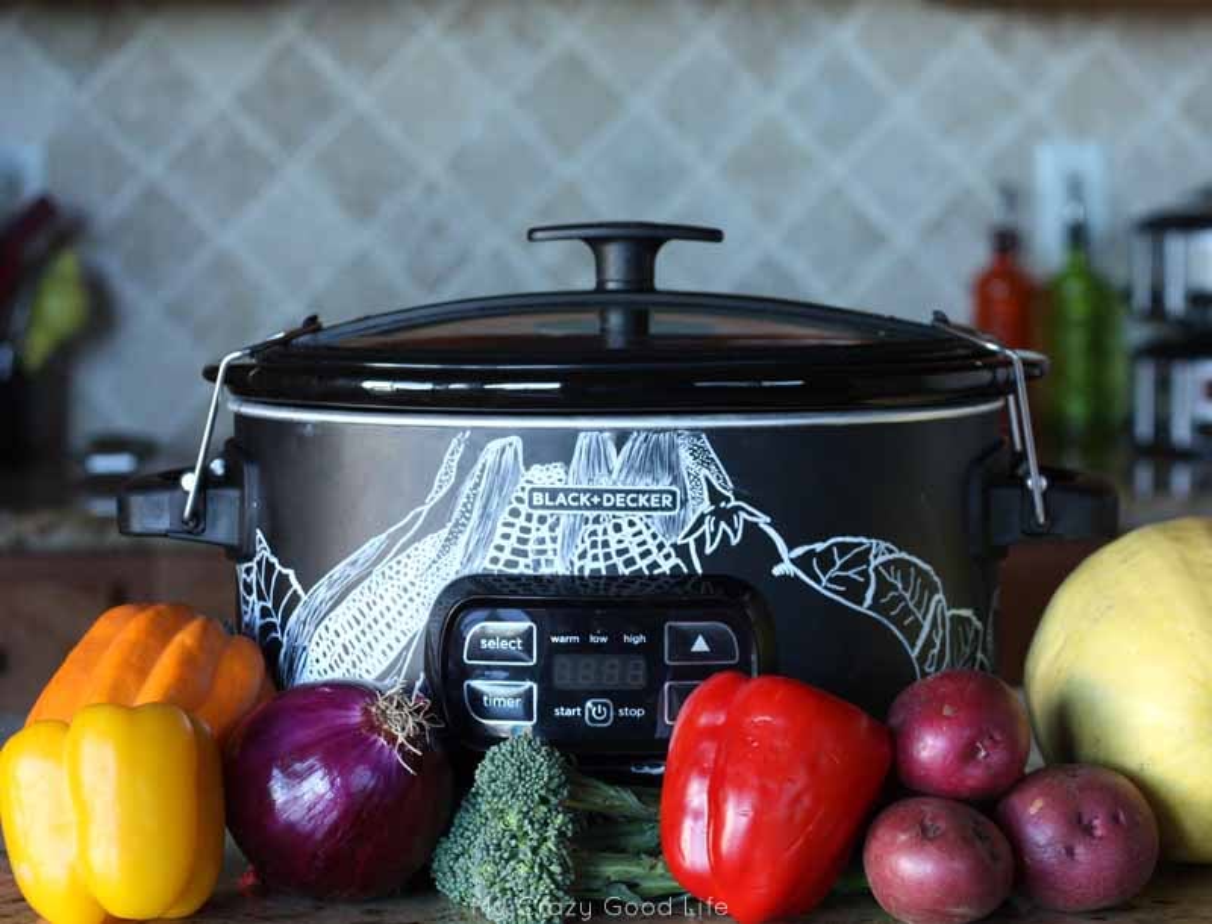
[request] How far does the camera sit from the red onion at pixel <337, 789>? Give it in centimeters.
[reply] 100.4 cm.
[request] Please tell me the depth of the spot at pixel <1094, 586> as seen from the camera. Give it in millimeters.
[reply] 1124 mm.
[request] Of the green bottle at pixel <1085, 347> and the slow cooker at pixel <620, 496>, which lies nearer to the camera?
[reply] The slow cooker.
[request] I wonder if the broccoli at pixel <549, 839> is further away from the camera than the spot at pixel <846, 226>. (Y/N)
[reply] N.
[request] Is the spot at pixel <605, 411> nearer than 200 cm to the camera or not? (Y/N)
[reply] Y.
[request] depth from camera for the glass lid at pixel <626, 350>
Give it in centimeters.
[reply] 106.2 cm.
